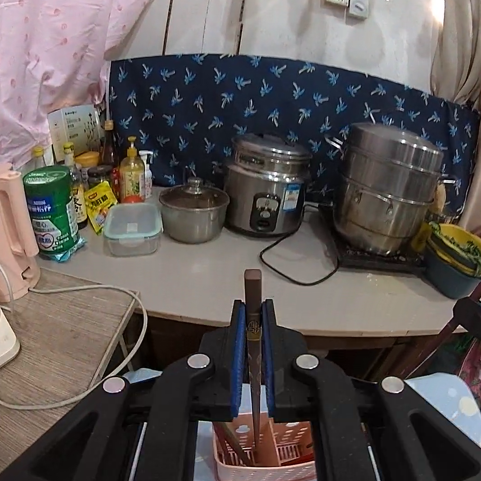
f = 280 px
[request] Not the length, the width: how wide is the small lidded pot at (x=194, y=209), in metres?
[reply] 0.18 metres
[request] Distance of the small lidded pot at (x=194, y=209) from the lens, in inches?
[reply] 26 inches
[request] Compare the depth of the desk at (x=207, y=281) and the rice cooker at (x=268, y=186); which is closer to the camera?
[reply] the desk
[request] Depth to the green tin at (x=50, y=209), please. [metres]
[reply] 0.48 metres
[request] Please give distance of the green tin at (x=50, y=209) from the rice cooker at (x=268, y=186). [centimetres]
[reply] 53 centimetres
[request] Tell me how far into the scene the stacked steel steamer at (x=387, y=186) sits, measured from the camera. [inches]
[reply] 23 inches
